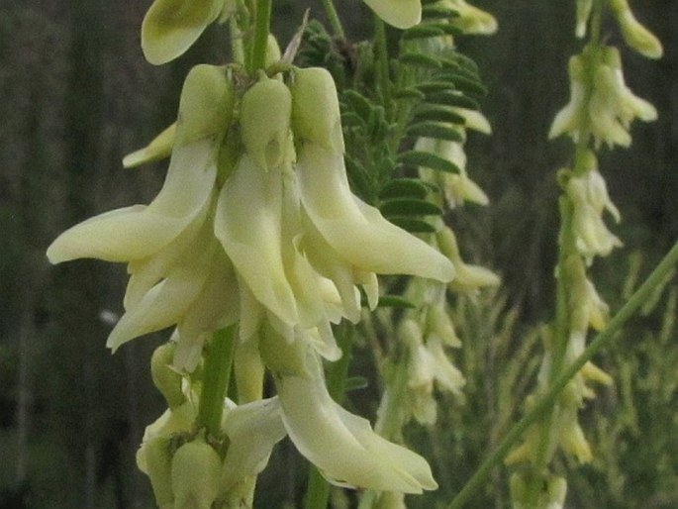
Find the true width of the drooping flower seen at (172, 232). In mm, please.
Around 9mm

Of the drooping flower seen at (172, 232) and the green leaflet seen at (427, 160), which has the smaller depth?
The drooping flower

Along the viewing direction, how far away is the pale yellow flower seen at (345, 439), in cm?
Around 10.4cm

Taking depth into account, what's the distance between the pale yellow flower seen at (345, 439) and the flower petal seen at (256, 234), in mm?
Around 14mm

